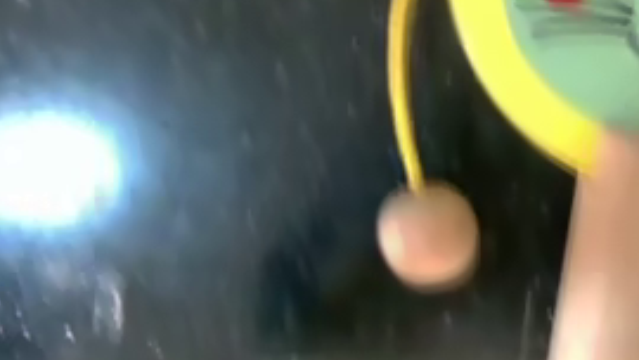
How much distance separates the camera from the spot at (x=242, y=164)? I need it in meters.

0.103 m

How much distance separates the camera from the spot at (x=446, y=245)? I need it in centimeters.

8.9 cm

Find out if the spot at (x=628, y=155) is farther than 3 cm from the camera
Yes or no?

Yes

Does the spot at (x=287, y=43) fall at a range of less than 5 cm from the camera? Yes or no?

No

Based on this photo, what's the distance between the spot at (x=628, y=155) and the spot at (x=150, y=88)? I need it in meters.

0.062 m

